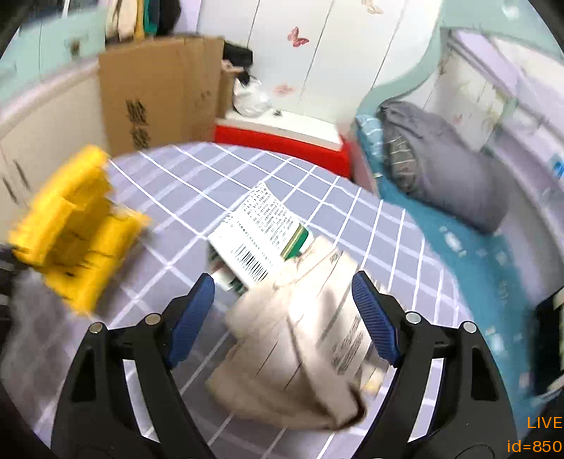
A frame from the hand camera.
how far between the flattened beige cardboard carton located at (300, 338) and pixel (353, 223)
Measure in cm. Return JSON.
{"answer_cm": 14.2}
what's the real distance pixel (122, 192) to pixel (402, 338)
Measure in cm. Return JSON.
{"answer_cm": 24.9}
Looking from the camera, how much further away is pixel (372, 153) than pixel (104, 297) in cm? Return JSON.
{"answer_cm": 92.1}
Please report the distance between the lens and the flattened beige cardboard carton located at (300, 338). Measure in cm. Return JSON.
{"answer_cm": 11.3}
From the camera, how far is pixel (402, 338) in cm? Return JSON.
{"answer_cm": 6.2}
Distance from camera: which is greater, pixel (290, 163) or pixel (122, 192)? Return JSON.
{"answer": "pixel (290, 163)"}
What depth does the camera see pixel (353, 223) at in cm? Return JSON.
{"answer_cm": 22.2}
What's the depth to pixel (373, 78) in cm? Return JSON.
{"answer_cm": 104.3}
